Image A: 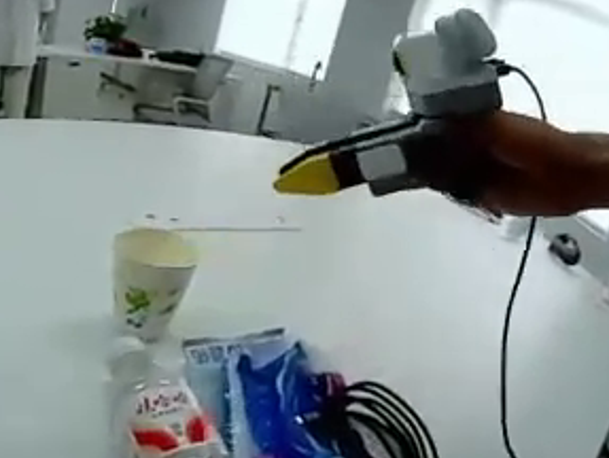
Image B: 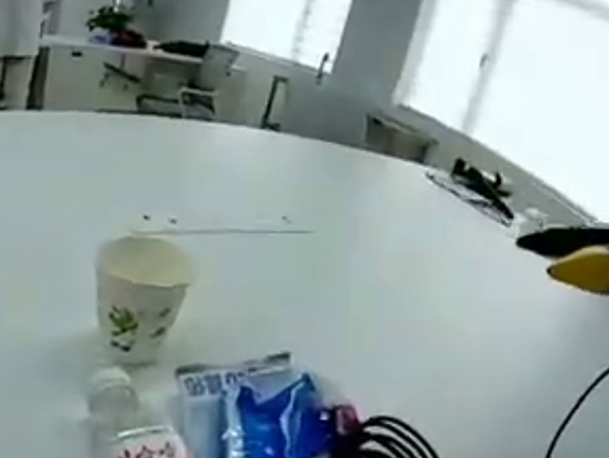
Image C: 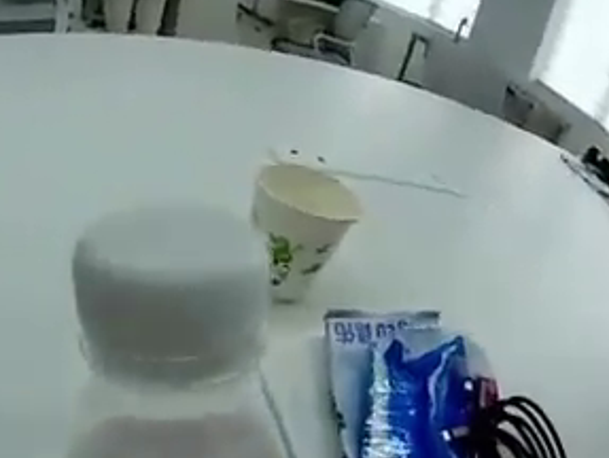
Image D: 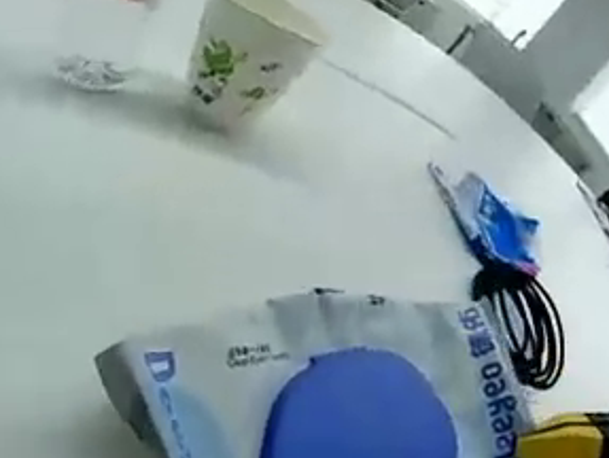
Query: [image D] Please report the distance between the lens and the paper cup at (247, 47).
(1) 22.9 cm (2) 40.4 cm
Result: 1
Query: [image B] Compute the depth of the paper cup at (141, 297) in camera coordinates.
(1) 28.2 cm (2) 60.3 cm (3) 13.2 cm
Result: 1
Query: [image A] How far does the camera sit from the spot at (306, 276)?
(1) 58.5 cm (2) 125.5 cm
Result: 1
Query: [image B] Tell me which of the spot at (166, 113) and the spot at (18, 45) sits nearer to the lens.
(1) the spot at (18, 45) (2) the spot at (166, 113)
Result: 1
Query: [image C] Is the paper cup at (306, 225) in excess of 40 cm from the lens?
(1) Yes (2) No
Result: 2
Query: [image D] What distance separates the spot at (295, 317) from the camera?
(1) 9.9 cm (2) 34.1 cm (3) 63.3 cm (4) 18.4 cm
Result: 4
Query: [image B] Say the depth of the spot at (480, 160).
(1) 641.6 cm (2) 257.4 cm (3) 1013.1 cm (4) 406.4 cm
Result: 2
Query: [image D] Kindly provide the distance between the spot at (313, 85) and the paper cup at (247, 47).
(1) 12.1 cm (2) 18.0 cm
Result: 2
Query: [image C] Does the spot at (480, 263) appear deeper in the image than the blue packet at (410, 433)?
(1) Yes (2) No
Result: 1
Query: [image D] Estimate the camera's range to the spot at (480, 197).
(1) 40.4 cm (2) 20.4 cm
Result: 1
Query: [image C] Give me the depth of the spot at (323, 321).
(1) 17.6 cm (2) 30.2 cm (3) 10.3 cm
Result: 2
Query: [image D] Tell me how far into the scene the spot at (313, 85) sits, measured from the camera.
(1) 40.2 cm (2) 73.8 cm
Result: 1
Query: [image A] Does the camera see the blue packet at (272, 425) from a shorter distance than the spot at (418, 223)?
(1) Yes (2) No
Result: 1
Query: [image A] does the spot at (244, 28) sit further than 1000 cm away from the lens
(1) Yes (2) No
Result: 2
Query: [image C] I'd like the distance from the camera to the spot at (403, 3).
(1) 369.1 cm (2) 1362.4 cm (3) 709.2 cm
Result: 1
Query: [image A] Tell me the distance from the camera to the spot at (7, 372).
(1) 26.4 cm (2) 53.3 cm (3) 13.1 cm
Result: 1
